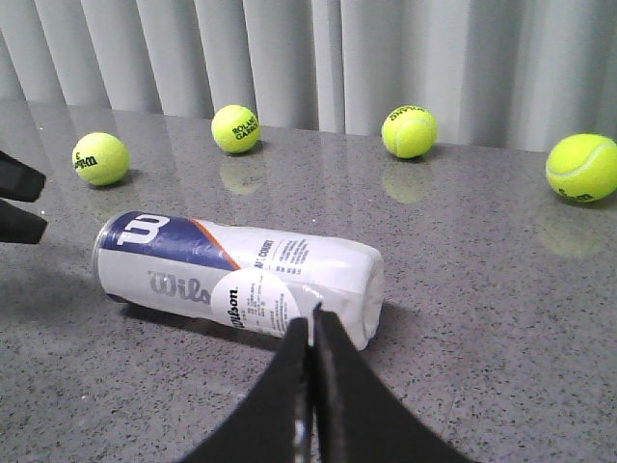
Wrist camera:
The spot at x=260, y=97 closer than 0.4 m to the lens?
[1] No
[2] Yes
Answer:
[1]
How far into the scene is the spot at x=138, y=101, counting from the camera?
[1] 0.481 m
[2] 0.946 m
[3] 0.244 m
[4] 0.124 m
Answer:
[2]
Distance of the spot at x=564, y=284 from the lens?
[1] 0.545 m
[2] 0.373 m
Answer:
[2]
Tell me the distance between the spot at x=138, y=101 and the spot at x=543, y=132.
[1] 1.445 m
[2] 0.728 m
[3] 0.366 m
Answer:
[2]
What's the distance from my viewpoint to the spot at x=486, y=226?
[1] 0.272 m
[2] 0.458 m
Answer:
[2]
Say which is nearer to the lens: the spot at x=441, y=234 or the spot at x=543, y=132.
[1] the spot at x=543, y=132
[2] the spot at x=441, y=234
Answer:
[2]
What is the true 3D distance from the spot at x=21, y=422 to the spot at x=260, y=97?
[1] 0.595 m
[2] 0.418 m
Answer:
[1]
